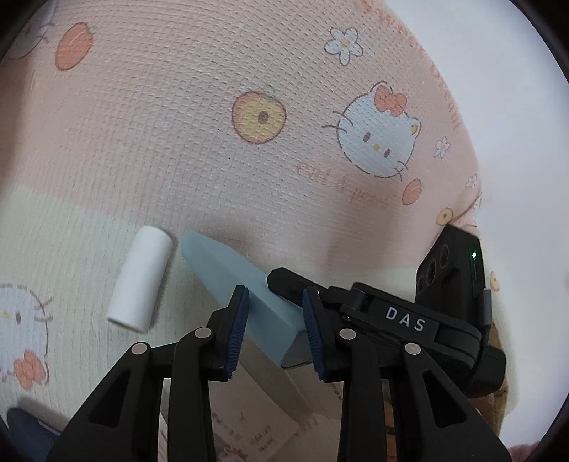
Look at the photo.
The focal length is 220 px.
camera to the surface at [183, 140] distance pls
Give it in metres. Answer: Close to 0.200 m.
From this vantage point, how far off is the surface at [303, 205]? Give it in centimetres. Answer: Somewhere near 30.5 cm.
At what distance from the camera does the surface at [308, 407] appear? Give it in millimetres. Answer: It's about 205 mm away.
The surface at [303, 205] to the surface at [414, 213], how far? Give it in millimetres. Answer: It's about 308 mm.
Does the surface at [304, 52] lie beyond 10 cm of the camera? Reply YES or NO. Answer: YES
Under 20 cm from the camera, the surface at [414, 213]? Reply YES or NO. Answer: NO
